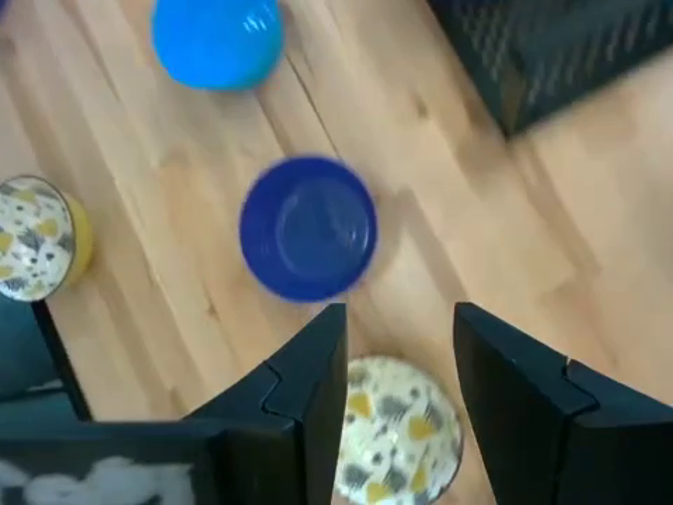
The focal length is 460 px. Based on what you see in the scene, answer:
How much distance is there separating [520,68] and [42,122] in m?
0.507

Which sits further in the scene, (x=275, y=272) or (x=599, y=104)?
(x=275, y=272)

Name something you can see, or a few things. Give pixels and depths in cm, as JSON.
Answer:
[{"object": "cream speckled bowl", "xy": [391, 422], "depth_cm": 38.1}]

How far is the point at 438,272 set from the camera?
1.236 ft

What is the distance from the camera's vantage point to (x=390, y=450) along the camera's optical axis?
377 millimetres

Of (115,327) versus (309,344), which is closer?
(309,344)

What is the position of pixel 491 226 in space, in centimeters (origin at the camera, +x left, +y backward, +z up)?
(-12.6, -36.2, 2.1)

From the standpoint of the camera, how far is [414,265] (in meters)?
0.383

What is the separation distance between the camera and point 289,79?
41.9 centimetres

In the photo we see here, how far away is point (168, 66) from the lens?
41.0 centimetres

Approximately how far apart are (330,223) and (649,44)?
0.932 feet

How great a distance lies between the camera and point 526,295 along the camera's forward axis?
1.160ft

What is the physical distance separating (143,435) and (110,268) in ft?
1.641

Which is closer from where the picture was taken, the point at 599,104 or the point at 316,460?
the point at 316,460

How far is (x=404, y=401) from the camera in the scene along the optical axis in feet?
1.235

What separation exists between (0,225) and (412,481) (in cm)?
46.2

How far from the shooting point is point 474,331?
89mm

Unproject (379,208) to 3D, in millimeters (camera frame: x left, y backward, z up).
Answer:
(-38, -393, 38)
